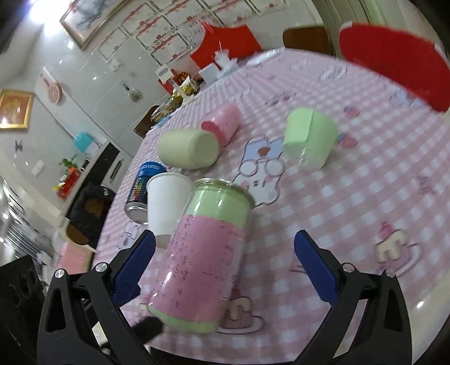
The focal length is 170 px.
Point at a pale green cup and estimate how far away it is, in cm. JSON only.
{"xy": [188, 149], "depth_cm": 25.9}
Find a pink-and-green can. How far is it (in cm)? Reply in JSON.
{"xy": [202, 261], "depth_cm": 12.1}
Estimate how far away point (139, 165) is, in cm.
58.1
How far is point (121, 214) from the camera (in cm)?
41.5
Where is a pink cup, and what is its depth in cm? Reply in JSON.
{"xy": [225, 126], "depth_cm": 29.7}
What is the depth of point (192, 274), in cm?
11.4
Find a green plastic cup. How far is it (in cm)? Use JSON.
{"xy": [309, 137], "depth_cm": 14.5}
